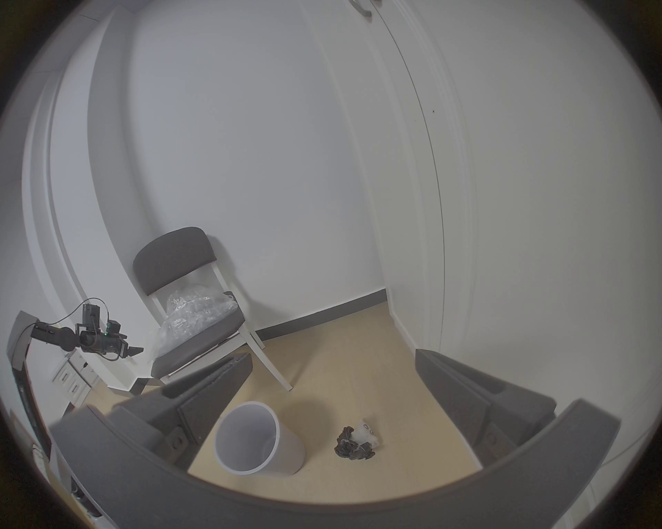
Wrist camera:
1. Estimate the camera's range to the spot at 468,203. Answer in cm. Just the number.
19.0
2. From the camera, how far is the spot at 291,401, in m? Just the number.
0.647
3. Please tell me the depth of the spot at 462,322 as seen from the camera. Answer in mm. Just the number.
271
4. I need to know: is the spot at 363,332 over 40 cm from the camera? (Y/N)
Y
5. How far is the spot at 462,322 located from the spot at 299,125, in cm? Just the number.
89.0
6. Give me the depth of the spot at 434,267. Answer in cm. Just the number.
32.7
